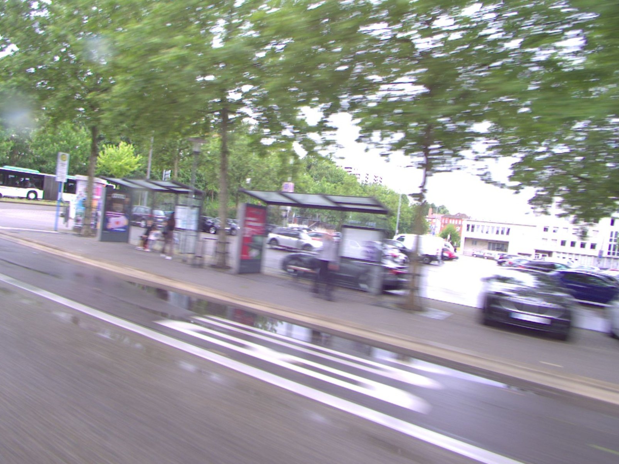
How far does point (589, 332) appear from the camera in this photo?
38.4 feet

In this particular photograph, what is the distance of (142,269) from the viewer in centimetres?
1044

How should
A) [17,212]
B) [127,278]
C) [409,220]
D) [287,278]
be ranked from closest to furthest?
[127,278]
[287,278]
[17,212]
[409,220]

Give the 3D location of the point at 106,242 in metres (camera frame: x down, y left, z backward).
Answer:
(0.44, 9.01, -16.54)

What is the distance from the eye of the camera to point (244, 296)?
28.5ft

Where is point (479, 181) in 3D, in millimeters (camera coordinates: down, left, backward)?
(-1454, -5040, -11673)

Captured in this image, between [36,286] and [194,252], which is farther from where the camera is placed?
[194,252]

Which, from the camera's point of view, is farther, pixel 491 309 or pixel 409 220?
pixel 409 220

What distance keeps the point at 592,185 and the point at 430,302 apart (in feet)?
30.6

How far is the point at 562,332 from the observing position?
8208mm

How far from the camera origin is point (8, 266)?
8.67 meters

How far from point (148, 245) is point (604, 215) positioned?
20.6 meters

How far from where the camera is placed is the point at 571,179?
17.8 m

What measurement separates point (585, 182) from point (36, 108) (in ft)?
77.6

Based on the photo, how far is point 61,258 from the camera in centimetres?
1156

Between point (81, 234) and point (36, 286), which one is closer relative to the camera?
point (36, 286)

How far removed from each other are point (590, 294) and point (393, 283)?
37.8ft

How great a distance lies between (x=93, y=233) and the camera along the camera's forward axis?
19.6 m

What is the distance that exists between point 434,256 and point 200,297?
2754cm

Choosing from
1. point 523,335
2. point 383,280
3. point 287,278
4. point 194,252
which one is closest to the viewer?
point 523,335

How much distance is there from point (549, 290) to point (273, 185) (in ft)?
121

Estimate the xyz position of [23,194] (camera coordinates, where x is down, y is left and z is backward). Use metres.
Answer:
(-3.77, 29.58, -38.27)

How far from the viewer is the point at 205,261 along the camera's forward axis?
15.3 metres
